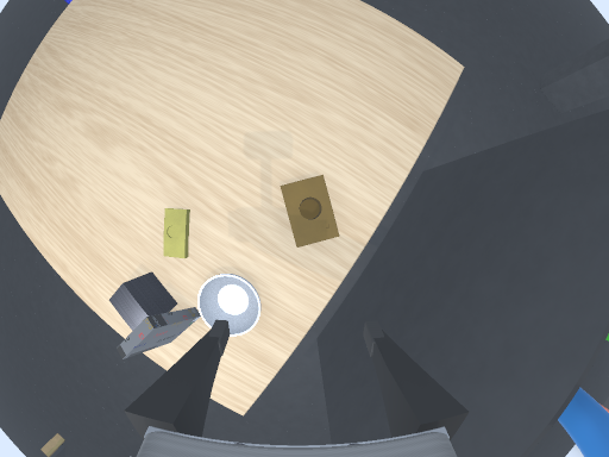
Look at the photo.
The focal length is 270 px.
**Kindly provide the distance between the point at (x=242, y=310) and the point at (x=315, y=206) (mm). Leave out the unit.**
211

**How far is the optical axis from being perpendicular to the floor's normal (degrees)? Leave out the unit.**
87

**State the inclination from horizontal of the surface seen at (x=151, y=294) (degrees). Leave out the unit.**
90

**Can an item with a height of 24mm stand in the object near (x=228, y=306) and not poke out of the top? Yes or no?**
yes

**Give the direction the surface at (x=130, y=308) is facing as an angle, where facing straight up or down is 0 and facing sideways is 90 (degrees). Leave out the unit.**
0

